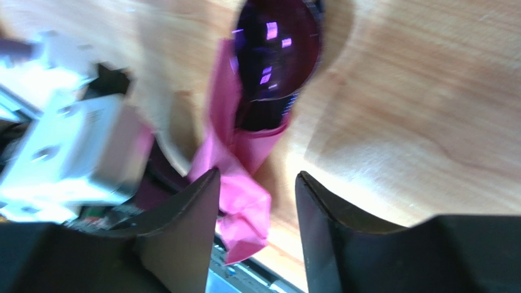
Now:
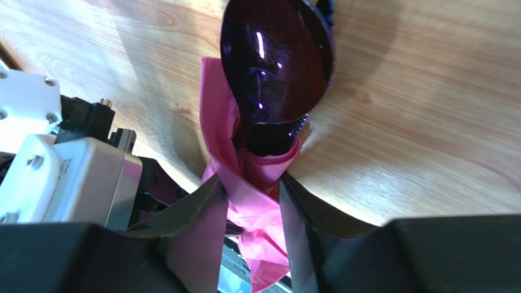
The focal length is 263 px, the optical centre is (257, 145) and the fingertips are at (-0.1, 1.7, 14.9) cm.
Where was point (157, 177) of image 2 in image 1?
[156, 151]
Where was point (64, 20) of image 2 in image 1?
[80, 3]
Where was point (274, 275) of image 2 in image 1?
[248, 252]
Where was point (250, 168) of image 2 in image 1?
[242, 143]
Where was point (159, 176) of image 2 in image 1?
[157, 150]
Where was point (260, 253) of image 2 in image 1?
[238, 234]
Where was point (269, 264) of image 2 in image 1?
[245, 244]
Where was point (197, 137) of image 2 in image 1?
[192, 119]
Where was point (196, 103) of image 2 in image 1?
[200, 84]
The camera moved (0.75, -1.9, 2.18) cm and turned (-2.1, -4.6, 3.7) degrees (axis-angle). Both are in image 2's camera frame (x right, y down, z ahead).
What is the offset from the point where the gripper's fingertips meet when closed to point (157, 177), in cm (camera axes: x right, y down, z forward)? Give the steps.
Match in image 1: (156, 151)
Lens distortion: small
Corrected for the turn = (156, 151) rotated by (2.1, 4.6, -3.7) degrees = (180, 147)
Shift in y = 147 - 177 = -30 px
Pixels from centre = 147 - 145 = 2 px
Depth = (focal length * move down - pixels from centre * move ahead) / shift = (263 * (-1.9) - 2 * 2.18) / (-30) = (-499.7 - 4.36) / (-30) = -504.06 / (-30) = 16.8 cm
Right of the camera = (x - centre x) * depth / focal length = (157 - 257) * 16.8 / 263 = -6.4 cm
Down from the camera = (y - centre y) * depth / focal length = (177 - 145) * 16.8 / 263 = 2.0 cm
From the fingertips = (right, down, depth) - fingertips = (-6.4, 2.0, 16.8) - (-0.1, 1.7, 14.9) = (-6.3, 0.3, 1.9) cm
Would the fingertips close on that exact spot? no
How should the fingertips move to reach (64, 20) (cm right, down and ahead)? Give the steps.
Match in image 1: (80, 3)
Lens distortion: small
Corrected for the turn = (80, 3) rotated by (2.1, 4.6, -3.7) degrees = (98, 9)
Shift in x = 98 - 64 = 34 px
Pixels from centre = 98 - 257 = -159 px
Depth = (focal length * move right - pixels from centre * move ahead) / shift = (263 * 0.75 - (-159) * 2.18) / 34 = (197.25 - (-346.62)) / 34 = 543.87 / 34 = 16.0 cm
Right of the camera: about -11.9 cm
Down from the camera: about -7.7 cm
From the fingertips = (right, down, depth) - fingertips = (-11.9, -7.7, 16.0) - (-0.1, 1.7, 14.9) = (-11.8, -9.4, 1.1) cm
Would the fingertips close on that exact spot? no
